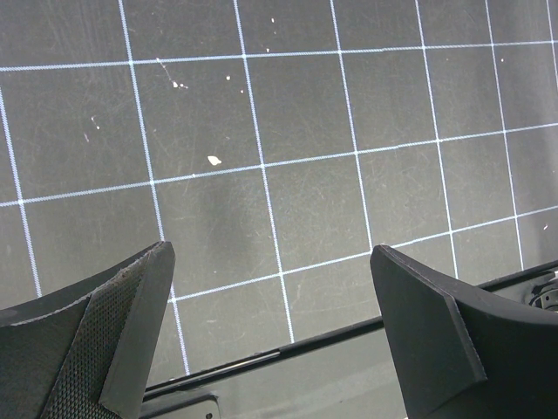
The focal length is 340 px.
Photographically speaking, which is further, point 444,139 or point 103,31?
point 444,139

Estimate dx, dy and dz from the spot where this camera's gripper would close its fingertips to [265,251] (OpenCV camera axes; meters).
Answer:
(-0.011, 0.021, 0.187)

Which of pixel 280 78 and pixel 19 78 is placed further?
pixel 280 78

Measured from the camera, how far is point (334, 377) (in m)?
0.353

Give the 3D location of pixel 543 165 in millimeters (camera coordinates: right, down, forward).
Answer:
(347, -60, 445)

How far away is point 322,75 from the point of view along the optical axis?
35.5cm

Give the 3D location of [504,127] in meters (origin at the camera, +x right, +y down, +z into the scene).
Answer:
(0.282, -0.105, 0.426)

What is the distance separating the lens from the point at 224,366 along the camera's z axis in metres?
0.324

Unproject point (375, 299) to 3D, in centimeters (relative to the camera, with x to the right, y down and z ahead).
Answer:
(10.4, 9.6, 37.1)

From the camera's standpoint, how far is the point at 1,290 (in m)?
0.273

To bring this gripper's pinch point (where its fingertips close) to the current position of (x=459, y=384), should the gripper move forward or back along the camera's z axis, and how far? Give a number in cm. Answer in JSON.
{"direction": "back", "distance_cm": 6.9}

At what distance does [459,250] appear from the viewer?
15.93 inches

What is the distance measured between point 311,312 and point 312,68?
0.251 meters

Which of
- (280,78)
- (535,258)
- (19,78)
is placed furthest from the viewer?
(535,258)

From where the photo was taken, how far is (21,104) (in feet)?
0.912

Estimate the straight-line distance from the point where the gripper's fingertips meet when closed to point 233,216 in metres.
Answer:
0.183

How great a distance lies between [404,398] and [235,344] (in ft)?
0.778

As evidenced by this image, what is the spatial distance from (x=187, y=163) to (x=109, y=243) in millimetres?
98

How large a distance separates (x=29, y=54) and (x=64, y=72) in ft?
0.091

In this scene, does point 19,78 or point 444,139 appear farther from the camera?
point 444,139

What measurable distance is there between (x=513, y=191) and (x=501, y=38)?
192mm

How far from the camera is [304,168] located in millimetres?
349

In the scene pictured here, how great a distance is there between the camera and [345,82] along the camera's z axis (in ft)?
1.191

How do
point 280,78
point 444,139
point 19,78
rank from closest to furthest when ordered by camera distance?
point 19,78 → point 280,78 → point 444,139

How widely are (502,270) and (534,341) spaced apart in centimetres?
44.0

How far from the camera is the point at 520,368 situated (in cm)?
6.1

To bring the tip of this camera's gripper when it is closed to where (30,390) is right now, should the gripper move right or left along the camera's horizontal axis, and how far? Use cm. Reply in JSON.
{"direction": "left", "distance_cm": 4.4}
